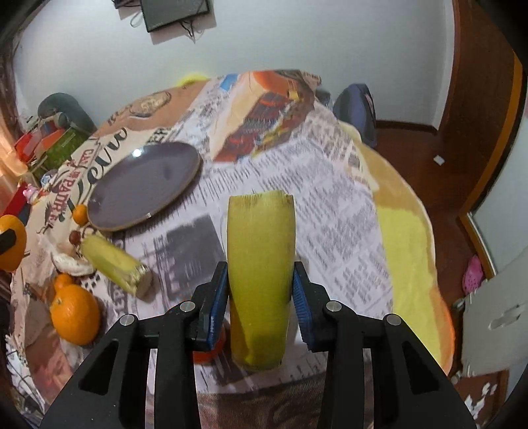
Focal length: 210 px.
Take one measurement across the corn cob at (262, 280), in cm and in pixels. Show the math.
Real span ≈ 3.3 cm
Opposite edges: (228, 280), (292, 280)
Apparent span = 292 - 228 = 64 px
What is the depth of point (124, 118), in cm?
43.7
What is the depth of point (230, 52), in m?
0.939
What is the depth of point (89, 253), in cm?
16.7
